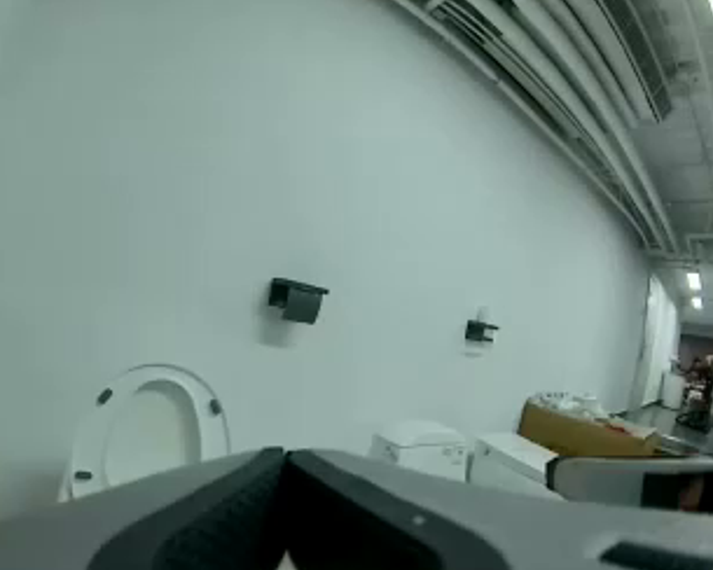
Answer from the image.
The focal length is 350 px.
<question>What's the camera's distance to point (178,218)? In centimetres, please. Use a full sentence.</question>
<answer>The z-distance from the camera to point (178,218) is 98.3 cm.</answer>
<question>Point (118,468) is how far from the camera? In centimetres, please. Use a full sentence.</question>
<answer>Seen from the camera, point (118,468) lies at a depth of 63.9 cm.</answer>
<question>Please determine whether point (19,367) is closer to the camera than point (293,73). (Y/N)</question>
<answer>Y</answer>
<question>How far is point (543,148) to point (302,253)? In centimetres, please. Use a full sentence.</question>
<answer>The direct distance between point (543,148) and point (302,253) works out to 207.2 cm.</answer>
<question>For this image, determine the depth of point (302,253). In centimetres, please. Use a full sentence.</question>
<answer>The distance between the camera and point (302,253) comes out to 125.8 cm.</answer>
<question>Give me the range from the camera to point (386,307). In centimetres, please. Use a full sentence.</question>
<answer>In this image, the depth of point (386,307) is roughly 152.6 cm.</answer>
